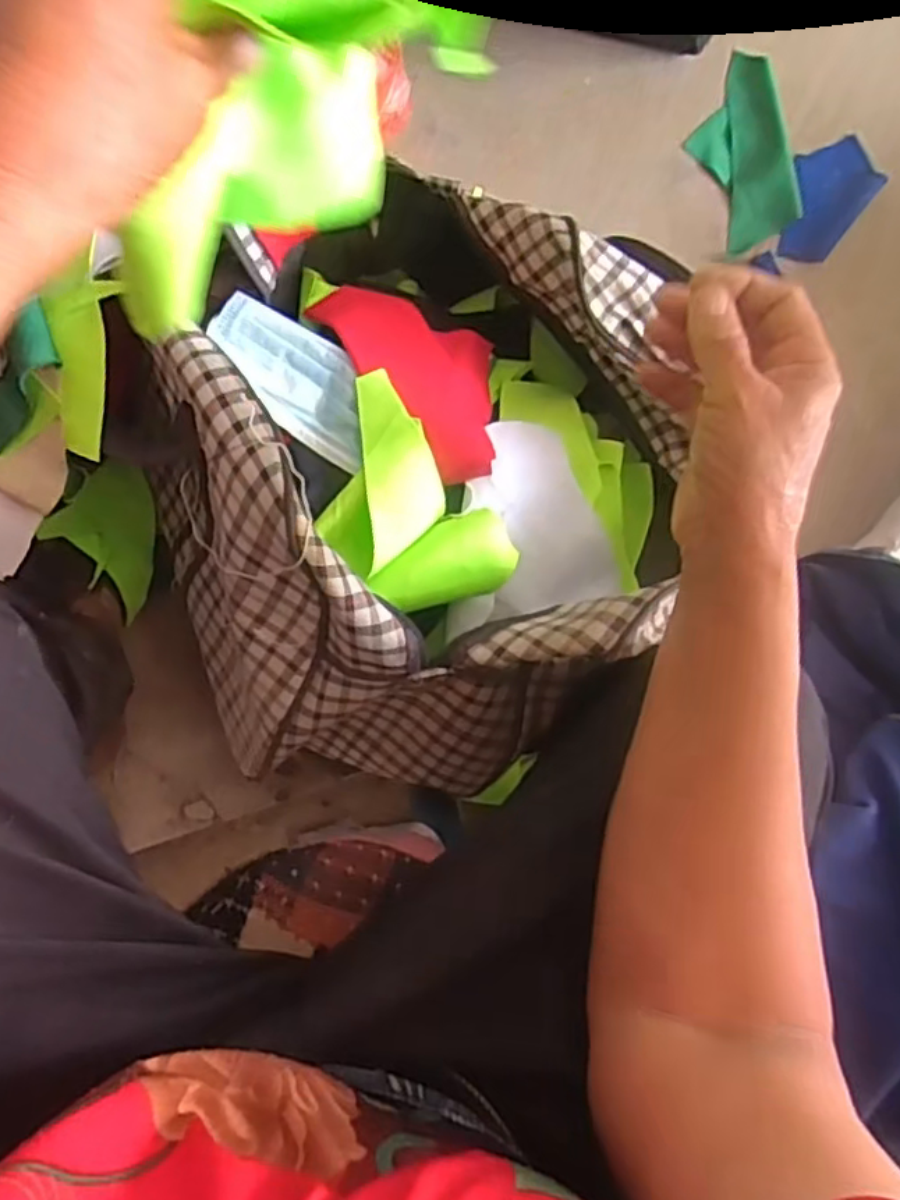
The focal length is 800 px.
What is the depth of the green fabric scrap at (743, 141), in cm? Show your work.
Edge pixels: (732, 53), (775, 239)
Actual size ≈ 18.4 cm
Size in the image = √((775 − 732)² + (239 − 53)²) = 191 px
Distance = focal length × actual size ÷ size in the image = 800 × 18.4 ÷ 191 = 77.1 cm
